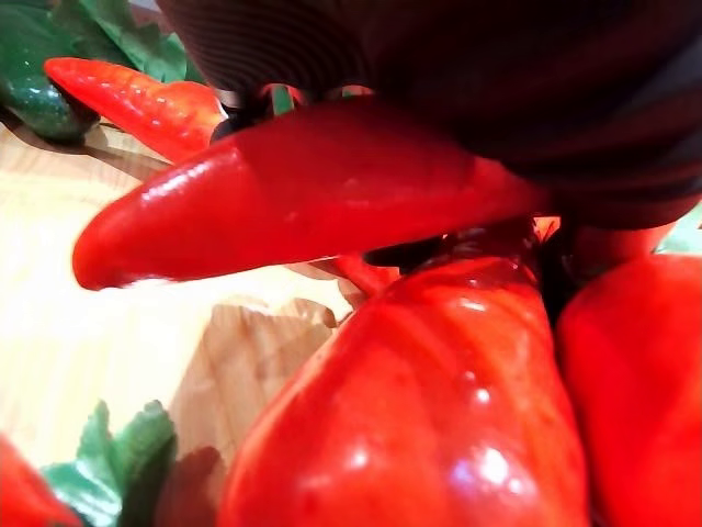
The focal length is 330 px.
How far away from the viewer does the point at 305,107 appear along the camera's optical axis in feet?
0.253

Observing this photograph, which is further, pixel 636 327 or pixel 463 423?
pixel 636 327

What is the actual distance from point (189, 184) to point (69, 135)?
0.223 meters

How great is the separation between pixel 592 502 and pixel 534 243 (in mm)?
64

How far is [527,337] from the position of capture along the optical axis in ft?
0.217

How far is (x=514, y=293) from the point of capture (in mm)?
75

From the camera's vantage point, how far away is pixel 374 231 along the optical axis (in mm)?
77

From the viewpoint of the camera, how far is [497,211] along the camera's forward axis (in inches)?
3.11

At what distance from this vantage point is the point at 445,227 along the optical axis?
0.079 m

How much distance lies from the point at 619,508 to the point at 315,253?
3.26 inches

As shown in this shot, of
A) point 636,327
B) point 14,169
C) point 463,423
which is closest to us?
point 463,423

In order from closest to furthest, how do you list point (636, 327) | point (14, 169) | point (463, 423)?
point (463, 423), point (636, 327), point (14, 169)

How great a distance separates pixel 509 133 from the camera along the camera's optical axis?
63mm

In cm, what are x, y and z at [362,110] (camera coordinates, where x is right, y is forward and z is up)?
(0.1, 7.4, 3.6)

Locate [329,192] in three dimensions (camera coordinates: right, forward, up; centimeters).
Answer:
(-0.7, 7.1, 1.7)

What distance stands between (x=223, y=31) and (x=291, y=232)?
1.63 inches

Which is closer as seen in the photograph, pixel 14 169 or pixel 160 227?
pixel 160 227

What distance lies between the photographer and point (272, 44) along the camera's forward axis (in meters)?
0.067

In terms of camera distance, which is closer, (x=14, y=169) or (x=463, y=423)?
(x=463, y=423)

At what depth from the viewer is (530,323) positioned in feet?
0.228

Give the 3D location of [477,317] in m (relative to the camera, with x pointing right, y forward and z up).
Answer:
(0.024, 0.067, -0.009)

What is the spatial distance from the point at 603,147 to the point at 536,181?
1.6cm

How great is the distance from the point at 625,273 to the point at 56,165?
11.29 inches
